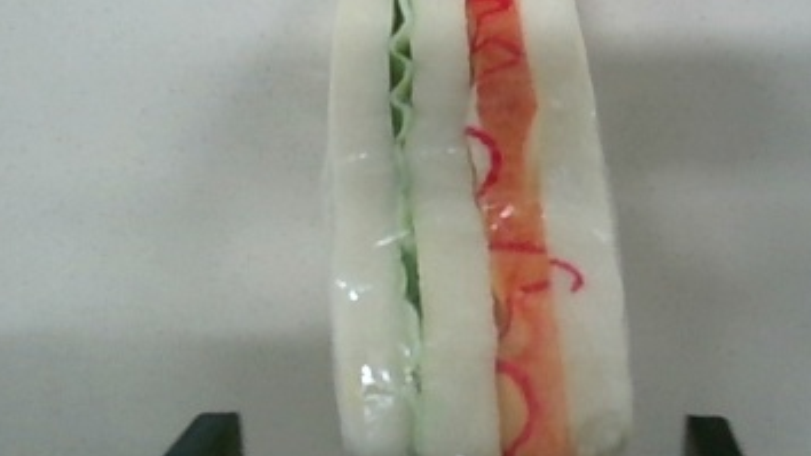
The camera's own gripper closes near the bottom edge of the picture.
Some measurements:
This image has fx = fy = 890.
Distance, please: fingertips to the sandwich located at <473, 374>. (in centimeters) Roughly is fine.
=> 3 cm
